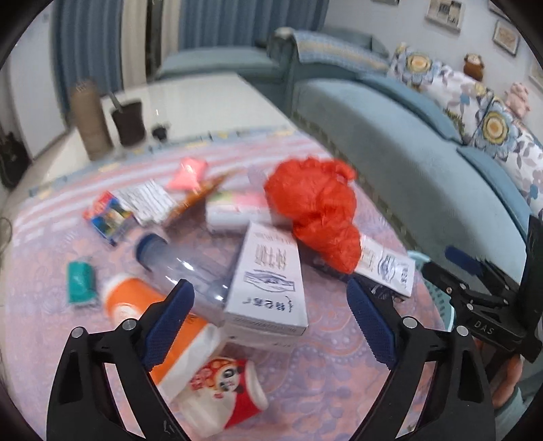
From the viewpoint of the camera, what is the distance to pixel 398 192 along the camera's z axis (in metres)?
0.578

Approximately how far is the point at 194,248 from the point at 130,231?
9.3cm

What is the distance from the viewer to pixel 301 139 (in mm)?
394

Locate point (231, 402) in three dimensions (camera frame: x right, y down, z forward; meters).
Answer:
(-0.028, 0.123, 0.104)

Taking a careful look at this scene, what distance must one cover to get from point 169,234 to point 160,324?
7.05 inches

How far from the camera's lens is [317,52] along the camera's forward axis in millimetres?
764

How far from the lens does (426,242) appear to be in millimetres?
514

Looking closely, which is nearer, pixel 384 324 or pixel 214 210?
pixel 384 324

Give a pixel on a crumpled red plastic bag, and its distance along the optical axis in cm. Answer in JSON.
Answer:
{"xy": [315, 210], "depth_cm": 18.7}

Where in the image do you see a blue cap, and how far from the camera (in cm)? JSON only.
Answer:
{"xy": [149, 246], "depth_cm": 17.2}

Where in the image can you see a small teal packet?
[81, 284]

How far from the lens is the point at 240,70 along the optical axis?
90.2 cm

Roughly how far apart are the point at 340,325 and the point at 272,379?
89 mm

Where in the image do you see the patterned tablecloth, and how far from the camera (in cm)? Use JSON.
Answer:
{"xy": [339, 379], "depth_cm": 15.3}

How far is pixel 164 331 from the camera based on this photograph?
0.069 m

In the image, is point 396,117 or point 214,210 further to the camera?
point 396,117

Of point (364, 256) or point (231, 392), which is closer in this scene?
point (231, 392)

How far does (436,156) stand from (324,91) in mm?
545

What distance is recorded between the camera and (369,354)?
170mm

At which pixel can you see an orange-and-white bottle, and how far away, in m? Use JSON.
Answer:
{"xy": [135, 305], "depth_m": 0.127}

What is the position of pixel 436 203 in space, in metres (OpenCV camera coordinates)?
(0.467, -0.059, 0.455)

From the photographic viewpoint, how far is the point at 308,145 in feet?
1.256
